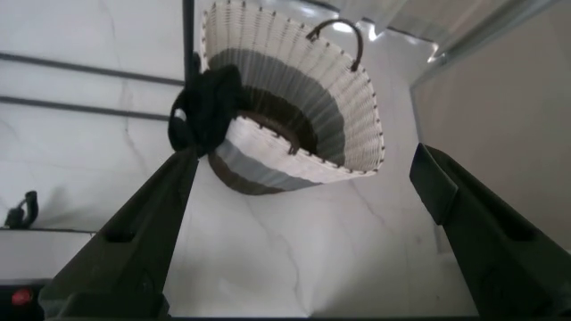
**Which lies at a shorter distance from the camera: the surface at (304, 301) or the surface at (443, 273)?**
Looks like the surface at (304, 301).

**Find the distance between the surface at (451, 147) and the camera.**
Close to 46.3 in.

**If I'm looking through this camera, how far away is the surface at (25, 29)?**
Approximately 36.5 in.

**Camera-to-surface at (271, 242) range?**
Estimated at 38.4 in.

**Find the distance between the surface at (517, 188) and the camera.**
I'd say 37.0 in.

